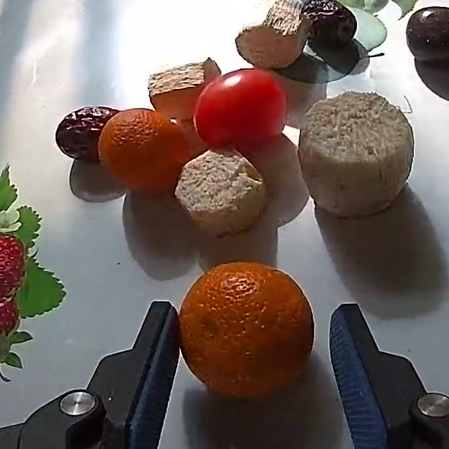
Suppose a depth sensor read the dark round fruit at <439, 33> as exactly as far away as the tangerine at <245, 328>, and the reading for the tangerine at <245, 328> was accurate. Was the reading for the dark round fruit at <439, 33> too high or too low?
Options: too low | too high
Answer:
too low
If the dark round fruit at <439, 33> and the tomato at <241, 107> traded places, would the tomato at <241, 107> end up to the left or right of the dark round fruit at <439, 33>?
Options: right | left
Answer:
right
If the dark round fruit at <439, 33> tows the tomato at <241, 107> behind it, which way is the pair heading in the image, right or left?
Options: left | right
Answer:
right
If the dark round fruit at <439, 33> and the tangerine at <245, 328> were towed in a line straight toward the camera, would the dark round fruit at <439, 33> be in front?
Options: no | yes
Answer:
no
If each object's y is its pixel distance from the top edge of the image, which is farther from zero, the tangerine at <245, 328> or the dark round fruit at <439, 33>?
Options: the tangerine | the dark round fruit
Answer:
the tangerine
